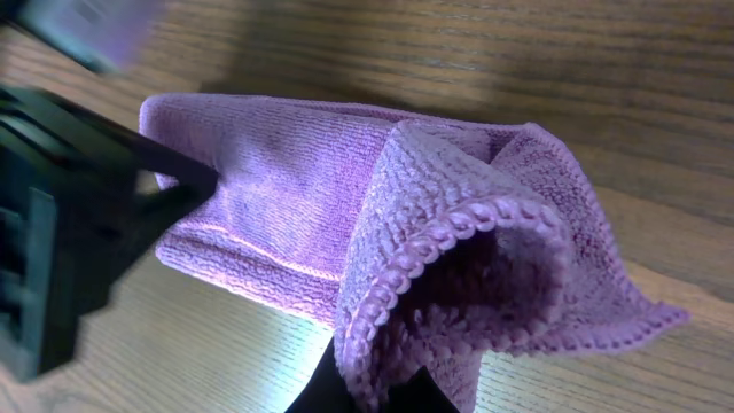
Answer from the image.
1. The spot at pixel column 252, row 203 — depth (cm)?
Depth: 18.7 centimetres.
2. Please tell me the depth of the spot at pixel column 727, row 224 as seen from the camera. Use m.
Roughly 0.135 metres from the viewpoint.
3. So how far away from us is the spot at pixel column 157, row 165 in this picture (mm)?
Depth: 147 millimetres.
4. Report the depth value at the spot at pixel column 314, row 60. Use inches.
Maybe 7.6 inches.
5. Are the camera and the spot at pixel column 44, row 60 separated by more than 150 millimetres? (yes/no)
yes
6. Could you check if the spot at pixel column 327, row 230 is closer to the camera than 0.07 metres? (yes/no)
no
